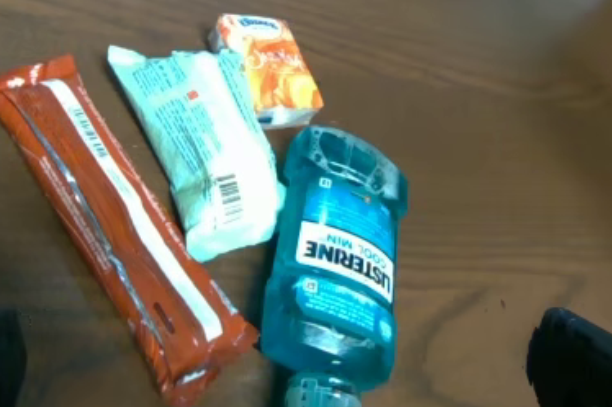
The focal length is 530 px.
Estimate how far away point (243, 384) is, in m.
0.239
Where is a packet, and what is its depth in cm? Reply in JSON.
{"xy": [192, 330], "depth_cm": 23.0}
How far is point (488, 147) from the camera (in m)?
0.437
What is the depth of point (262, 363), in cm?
24.8
